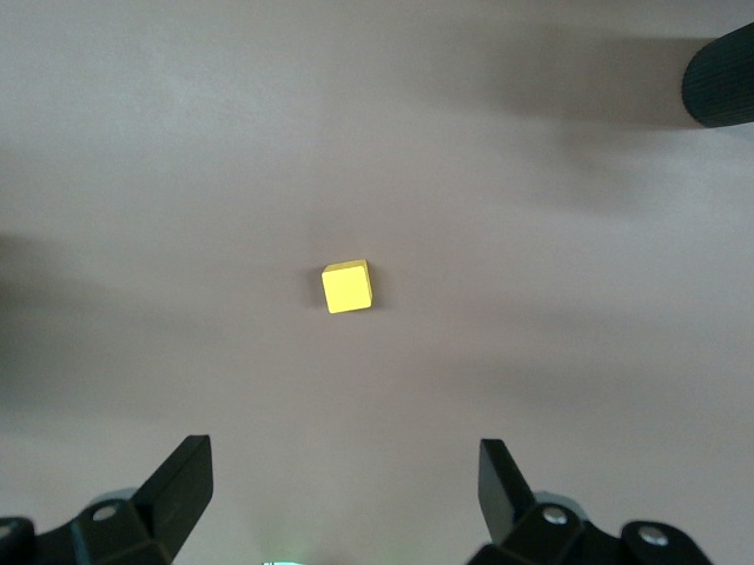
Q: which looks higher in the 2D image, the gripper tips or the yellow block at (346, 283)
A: the yellow block at (346, 283)
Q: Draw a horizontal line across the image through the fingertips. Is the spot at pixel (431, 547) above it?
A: no
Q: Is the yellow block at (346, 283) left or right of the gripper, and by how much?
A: left by 2.3 centimetres
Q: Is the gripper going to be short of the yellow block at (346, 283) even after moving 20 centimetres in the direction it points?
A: yes
